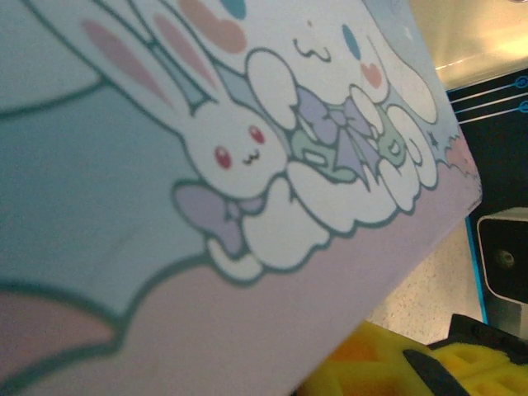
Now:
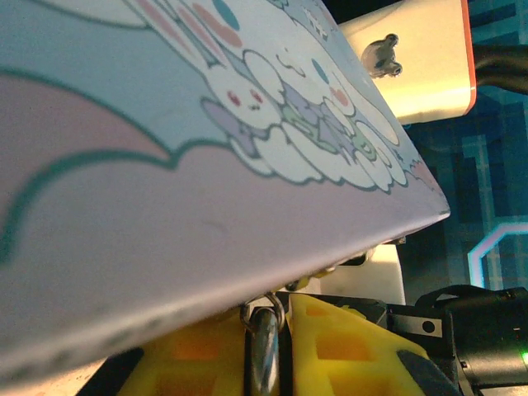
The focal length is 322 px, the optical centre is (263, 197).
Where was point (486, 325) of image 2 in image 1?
out of view
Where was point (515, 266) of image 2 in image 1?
out of view
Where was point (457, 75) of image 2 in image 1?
out of view
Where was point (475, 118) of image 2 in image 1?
out of view
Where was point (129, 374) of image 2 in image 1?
on the gripper
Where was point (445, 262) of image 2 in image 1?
out of view
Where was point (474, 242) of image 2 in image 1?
out of view
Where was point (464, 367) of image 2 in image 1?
out of view
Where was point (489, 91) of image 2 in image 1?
out of view
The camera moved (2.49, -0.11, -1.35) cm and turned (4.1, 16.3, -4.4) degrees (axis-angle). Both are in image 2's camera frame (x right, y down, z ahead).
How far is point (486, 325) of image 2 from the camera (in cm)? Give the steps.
Match in image 1: out of view, so can't triangulate
Estimated depth ≈ 20.6 cm
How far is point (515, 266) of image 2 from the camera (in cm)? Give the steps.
Match in image 1: out of view, so can't triangulate
Estimated depth ≈ 50.0 cm
